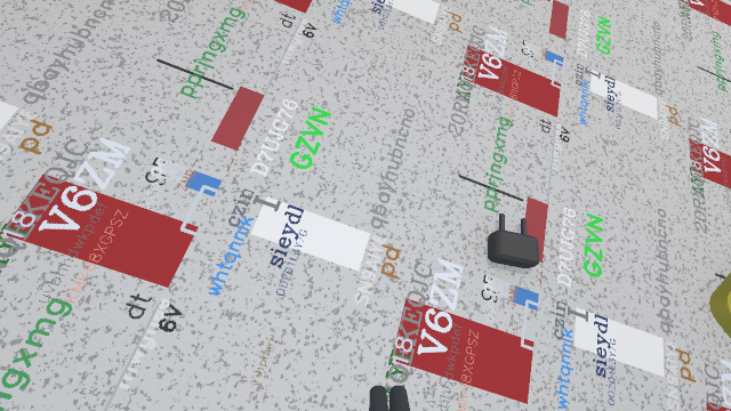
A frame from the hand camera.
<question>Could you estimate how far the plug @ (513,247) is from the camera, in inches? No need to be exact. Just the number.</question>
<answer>11</answer>
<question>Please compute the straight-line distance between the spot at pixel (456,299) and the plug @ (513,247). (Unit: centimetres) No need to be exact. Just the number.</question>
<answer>6</answer>
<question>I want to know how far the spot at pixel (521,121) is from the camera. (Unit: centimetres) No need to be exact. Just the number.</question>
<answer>34</answer>
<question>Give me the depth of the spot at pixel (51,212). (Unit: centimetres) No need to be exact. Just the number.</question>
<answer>23</answer>
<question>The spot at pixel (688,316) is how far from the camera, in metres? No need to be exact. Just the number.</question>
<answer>0.31</answer>
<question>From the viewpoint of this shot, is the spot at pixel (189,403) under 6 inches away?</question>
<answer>No.</answer>
